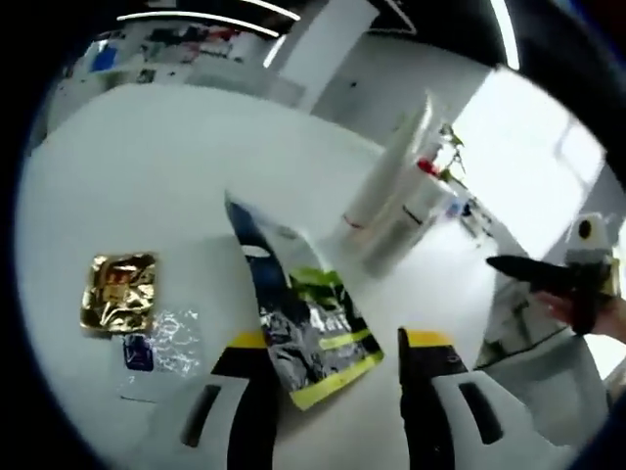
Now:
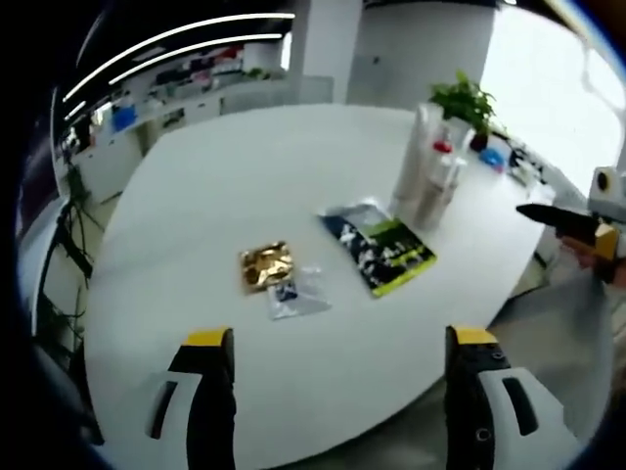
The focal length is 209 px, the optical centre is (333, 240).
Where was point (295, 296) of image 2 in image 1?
[150, 363]
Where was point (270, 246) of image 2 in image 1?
[133, 257]
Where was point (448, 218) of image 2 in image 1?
[405, 264]
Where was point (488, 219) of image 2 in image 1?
[447, 270]
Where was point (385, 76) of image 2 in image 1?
[357, 101]
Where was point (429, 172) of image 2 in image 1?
[408, 196]
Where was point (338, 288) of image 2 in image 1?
hidden
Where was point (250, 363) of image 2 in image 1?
out of view
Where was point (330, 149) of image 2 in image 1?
[273, 144]
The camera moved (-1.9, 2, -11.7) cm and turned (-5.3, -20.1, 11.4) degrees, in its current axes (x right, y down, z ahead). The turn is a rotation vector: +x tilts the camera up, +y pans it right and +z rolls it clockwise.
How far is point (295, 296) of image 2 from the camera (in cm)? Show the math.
Same point in image 1: (150, 363)
Lens distortion: too large to triangulate
Depth by eye ≈ 22.1 cm
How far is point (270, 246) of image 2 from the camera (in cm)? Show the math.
Same point in image 1: (133, 257)
Lens distortion: too large to triangulate
Depth by eye ≈ 26.3 cm
